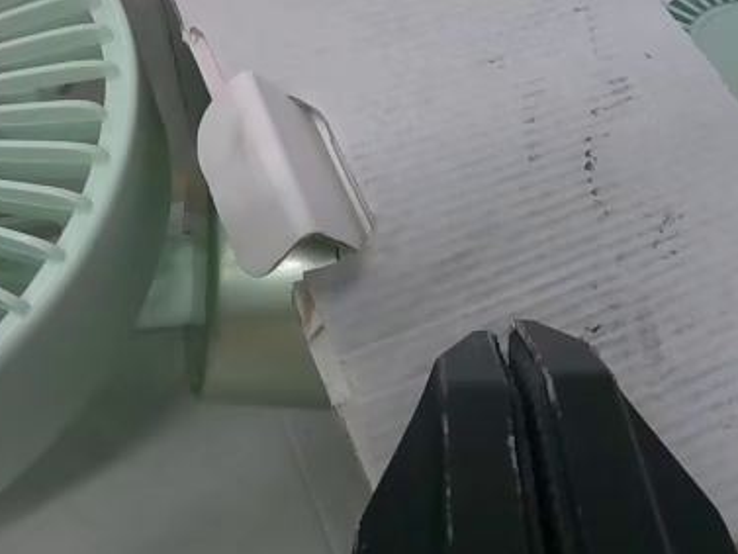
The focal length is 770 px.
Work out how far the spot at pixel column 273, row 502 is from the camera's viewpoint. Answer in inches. It's roughly 7.1 inches from the lens.
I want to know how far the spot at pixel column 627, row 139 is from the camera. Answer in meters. The spot at pixel column 627, row 139 sits about 0.123 meters away.
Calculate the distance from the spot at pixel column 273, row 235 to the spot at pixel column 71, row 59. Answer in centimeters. It comes to 5.1 centimeters.
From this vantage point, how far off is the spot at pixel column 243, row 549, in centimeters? The spot at pixel column 243, row 549 sits about 17.6 centimeters away.
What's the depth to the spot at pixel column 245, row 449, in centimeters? I'd estimate 18.8 centimeters.
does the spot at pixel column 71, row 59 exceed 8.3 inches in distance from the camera No
